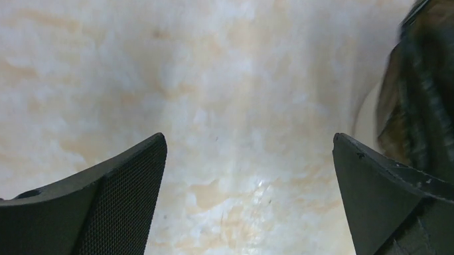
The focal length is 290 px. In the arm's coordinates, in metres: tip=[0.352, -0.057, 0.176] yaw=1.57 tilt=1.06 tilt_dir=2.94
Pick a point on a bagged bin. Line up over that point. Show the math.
Bagged bin: at (451, 109)
Where the gripper would land: (197, 145)
Error right in the picture ~ 0.131 m
Error up in the picture ~ 0.021 m
Picture right, in the arm's axes = (cos(yaw), sin(yaw)) = (cos(1.57), sin(1.57)) = (0.001, 1.000)
Picture up, in the arm's axes = (-sin(yaw), cos(yaw)) = (-1.000, 0.001)
Move = error right * picture right + error up * picture up = 0.131 * (0.001, 1.000) + 0.021 * (-1.000, 0.001) = (-0.021, 0.131) m
Target = tip + move = (0.352, -0.057) + (-0.021, 0.131) = (0.331, 0.074) m
Length of the move = sqrt((-0.021)**2 + 0.131**2) = 0.133 m
Lined up already (within 0.02 m)? 0.133 >= 0.02, so no
